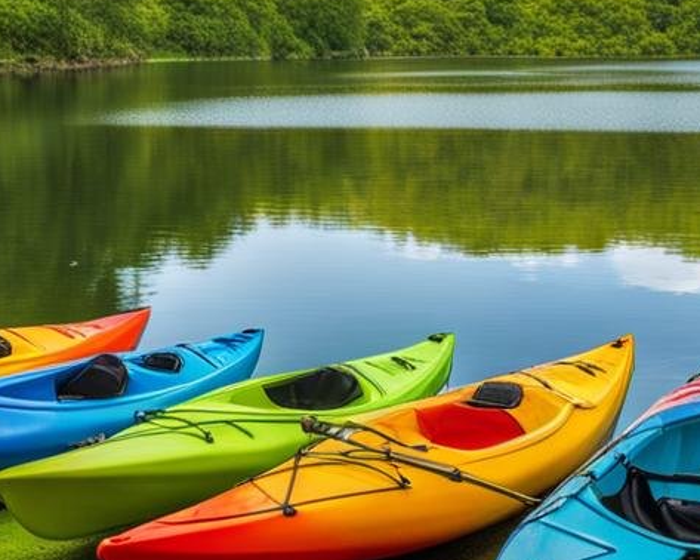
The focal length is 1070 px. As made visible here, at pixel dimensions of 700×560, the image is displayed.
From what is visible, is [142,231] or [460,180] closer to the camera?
[142,231]

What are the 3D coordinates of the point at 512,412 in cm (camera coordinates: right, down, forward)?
(88, 70, 578)

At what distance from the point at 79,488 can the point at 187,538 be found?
2.94 feet

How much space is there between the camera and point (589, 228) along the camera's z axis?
46.7 ft

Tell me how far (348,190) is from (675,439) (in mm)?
12923

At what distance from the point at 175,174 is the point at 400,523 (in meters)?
15.5

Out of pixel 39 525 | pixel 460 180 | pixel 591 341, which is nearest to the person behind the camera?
pixel 39 525

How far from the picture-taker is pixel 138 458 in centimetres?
498

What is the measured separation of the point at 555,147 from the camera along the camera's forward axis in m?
23.0

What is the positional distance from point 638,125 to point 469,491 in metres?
24.6

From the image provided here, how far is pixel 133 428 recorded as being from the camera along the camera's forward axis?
5.41 meters

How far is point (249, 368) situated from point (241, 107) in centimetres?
2766

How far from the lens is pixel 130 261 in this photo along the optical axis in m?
12.6

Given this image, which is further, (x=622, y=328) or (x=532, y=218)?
(x=532, y=218)

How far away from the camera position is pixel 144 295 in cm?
1105

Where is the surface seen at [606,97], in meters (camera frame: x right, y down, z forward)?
(9.67, -6.89, 39.40)

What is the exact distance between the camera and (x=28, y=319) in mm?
10168

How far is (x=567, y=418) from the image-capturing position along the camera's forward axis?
232 inches

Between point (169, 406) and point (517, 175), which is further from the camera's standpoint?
point (517, 175)

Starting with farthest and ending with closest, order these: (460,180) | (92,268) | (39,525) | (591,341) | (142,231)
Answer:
(460,180)
(142,231)
(92,268)
(591,341)
(39,525)

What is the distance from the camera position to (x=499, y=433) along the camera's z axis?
18.8 ft

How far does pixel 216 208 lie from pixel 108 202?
163 cm

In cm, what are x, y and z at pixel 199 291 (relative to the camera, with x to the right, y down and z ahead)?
(-157, 10, 1136)
